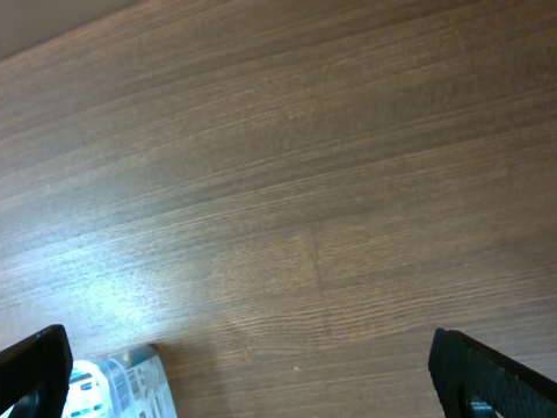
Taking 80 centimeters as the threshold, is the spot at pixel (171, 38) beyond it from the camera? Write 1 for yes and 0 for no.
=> 0
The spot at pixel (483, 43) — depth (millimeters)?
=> 327 millimeters
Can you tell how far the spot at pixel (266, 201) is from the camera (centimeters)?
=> 34.3 centimeters
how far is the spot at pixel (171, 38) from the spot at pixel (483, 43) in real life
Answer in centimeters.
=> 29.3 centimeters
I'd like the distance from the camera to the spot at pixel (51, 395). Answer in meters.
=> 0.083 meters
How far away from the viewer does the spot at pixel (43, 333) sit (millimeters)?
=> 81 millimeters
